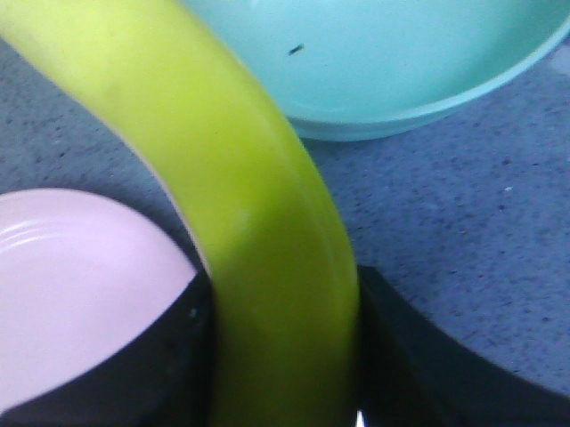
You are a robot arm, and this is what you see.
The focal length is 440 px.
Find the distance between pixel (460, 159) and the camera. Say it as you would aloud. Two hundred forty-five millimetres.
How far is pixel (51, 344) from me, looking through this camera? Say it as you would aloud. Two hundred twenty-eight millimetres.
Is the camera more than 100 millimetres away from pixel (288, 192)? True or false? False.
